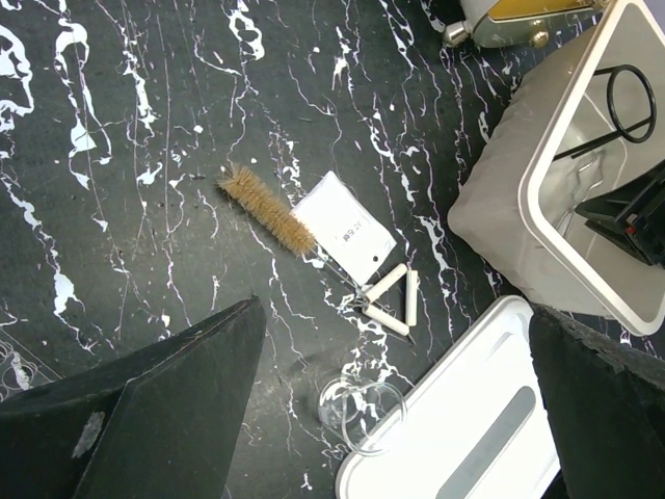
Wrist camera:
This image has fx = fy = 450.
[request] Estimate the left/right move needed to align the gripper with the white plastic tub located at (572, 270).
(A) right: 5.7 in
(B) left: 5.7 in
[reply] (A) right: 5.7 in
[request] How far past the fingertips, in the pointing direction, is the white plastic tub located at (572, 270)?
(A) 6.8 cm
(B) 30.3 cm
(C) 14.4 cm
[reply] (C) 14.4 cm
